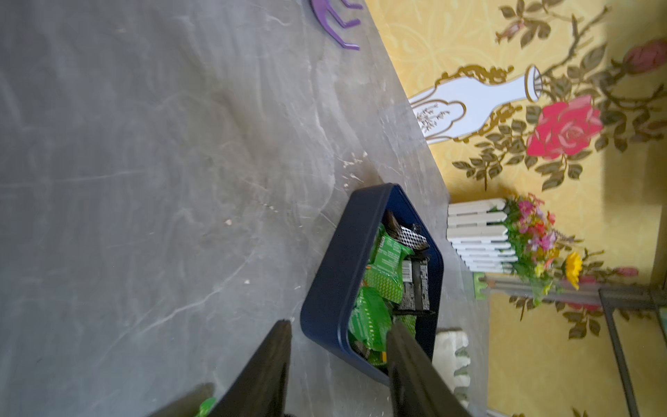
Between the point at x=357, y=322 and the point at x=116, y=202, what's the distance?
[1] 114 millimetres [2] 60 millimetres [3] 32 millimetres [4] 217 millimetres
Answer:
4
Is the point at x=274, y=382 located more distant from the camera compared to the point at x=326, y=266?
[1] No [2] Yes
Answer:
1
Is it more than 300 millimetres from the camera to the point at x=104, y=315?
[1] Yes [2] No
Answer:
2
